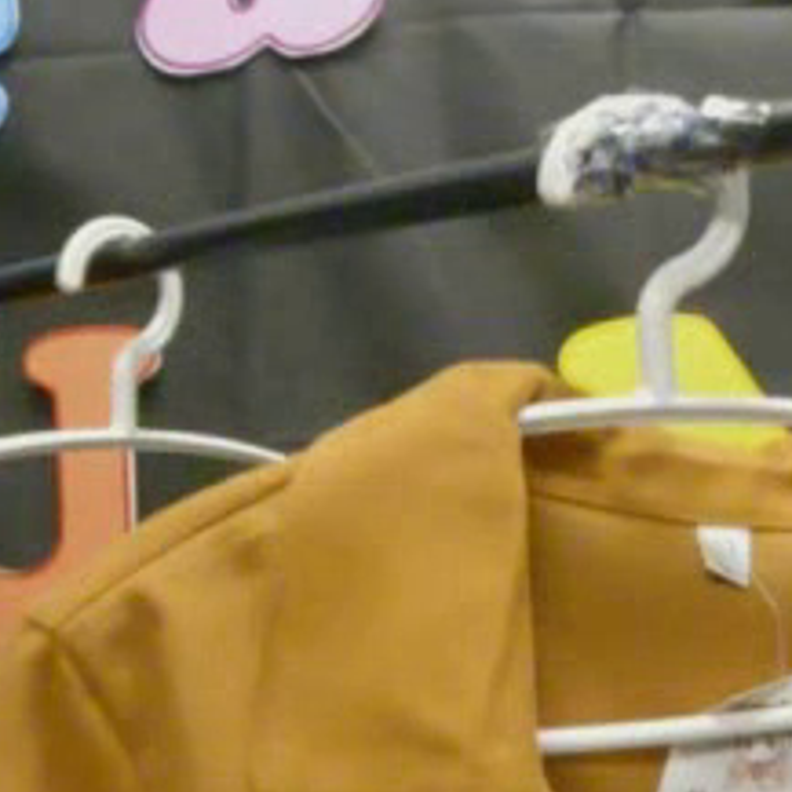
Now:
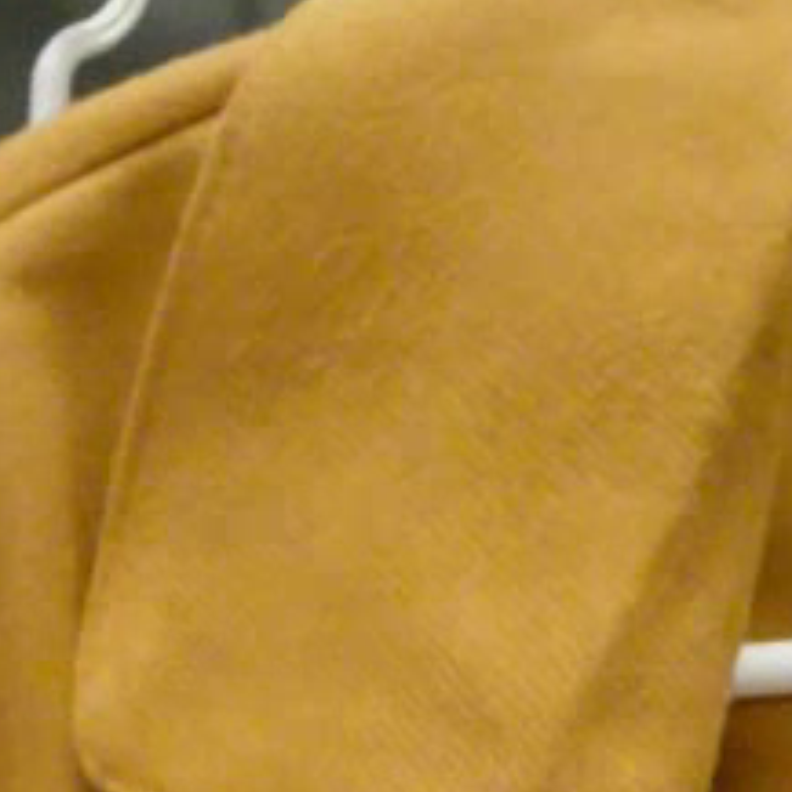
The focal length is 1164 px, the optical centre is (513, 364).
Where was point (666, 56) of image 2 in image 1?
[458, 474]
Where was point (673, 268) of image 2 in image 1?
[448, 576]
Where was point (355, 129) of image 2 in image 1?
[335, 509]
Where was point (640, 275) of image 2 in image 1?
[435, 579]
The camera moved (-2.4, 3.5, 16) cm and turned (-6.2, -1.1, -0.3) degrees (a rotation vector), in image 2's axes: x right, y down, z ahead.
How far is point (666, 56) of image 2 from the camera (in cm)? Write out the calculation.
Same point in image 1: (458, 474)
Lens distortion: too large to triangulate
Estimated depth: about 10.8 cm
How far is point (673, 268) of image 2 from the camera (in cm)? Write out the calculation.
Same point in image 1: (448, 576)
Lens distortion: too large to triangulate
Estimated depth: about 10.0 cm
